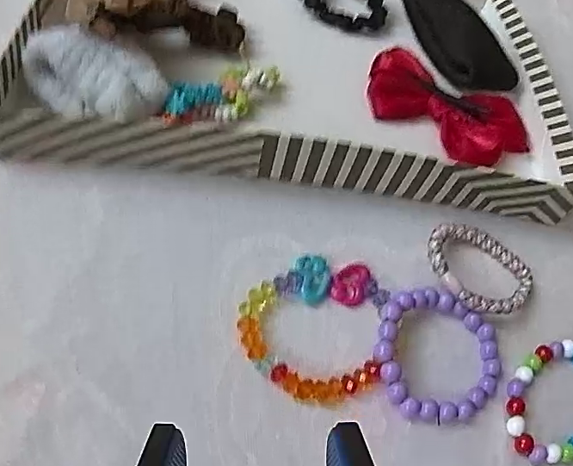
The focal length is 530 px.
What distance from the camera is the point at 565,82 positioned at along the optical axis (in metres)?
0.379

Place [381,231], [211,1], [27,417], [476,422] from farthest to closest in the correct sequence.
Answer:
[211,1] > [381,231] > [476,422] > [27,417]

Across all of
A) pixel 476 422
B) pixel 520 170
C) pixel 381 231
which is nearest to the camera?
pixel 476 422

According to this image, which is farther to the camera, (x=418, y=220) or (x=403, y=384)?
(x=418, y=220)

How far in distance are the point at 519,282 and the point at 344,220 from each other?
10.1 centimetres

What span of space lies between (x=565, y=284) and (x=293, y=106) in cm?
18.6

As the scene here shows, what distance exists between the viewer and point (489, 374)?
9.07 inches

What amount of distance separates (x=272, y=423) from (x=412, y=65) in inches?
9.18

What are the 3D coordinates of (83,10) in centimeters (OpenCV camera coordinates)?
(-10.5, -12.1, 24.9)

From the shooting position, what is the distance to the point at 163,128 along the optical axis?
236 mm

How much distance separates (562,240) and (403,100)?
0.126 metres

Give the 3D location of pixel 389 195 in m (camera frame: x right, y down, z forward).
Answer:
(0.054, -0.021, 0.275)

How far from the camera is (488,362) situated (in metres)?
0.233

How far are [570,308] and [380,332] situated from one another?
125mm

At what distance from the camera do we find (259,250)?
0.815 feet

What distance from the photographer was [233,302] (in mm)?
232

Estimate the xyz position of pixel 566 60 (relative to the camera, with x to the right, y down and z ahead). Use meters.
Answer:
(0.243, -0.156, 0.399)

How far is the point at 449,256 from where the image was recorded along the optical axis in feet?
0.874

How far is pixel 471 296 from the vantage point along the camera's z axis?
0.783 feet

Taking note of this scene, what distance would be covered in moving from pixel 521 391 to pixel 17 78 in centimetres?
31.2

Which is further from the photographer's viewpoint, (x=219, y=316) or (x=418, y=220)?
(x=418, y=220)

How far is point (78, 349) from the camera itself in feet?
0.688

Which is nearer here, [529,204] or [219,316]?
[219,316]
